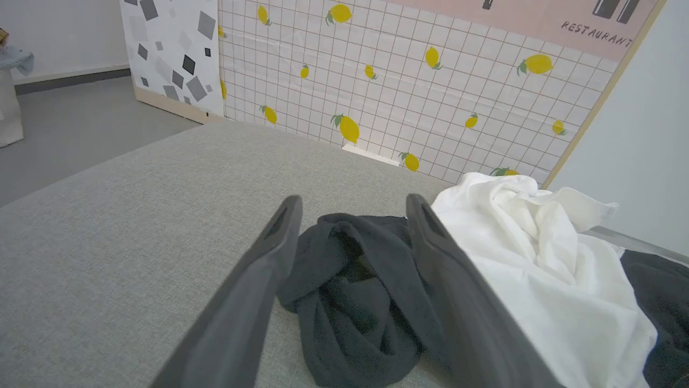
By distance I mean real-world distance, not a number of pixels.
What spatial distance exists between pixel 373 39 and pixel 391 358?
827 millimetres

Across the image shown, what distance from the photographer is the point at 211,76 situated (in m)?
1.044

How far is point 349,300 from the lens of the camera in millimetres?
205

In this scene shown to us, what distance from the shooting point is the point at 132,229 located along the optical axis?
0.817 feet

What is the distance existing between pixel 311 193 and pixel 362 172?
0.103 metres

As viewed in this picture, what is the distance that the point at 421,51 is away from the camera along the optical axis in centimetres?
76.2

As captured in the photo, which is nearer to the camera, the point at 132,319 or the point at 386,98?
the point at 132,319

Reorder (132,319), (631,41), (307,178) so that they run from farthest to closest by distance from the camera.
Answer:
1. (631,41)
2. (307,178)
3. (132,319)

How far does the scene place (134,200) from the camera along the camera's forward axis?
0.929 ft

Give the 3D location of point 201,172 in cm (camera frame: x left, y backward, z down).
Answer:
(18.4, -34.3, -1.7)

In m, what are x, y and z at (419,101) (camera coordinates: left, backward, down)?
(-0.238, -0.829, -0.263)

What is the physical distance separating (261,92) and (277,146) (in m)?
0.677

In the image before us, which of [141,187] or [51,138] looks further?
[51,138]

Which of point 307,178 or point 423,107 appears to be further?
point 423,107

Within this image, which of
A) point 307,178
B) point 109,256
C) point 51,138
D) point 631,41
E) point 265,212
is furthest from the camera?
point 51,138

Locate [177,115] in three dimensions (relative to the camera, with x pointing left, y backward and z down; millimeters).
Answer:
(773, -1235, -327)

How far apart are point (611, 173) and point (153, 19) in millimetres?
1773

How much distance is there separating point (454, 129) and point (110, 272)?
0.858 metres

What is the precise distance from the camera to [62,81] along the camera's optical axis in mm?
1256

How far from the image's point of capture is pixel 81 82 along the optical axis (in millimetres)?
1329

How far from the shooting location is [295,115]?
1006mm

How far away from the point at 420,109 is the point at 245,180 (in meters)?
0.663

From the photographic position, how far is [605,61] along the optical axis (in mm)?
626
